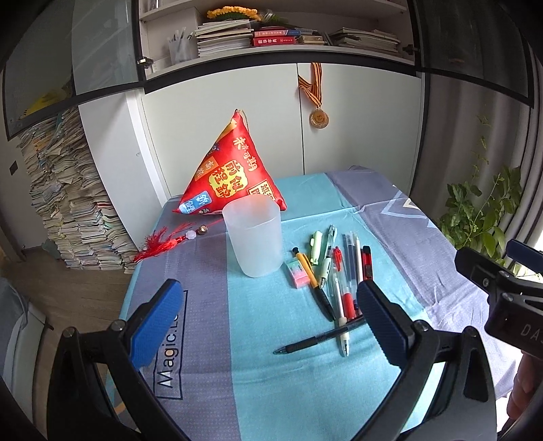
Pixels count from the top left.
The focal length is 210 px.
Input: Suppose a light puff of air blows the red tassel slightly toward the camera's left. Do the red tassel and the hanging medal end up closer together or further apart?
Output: further apart
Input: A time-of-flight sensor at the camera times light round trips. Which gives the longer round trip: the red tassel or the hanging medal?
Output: the hanging medal
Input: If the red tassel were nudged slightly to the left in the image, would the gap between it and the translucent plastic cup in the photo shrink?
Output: no
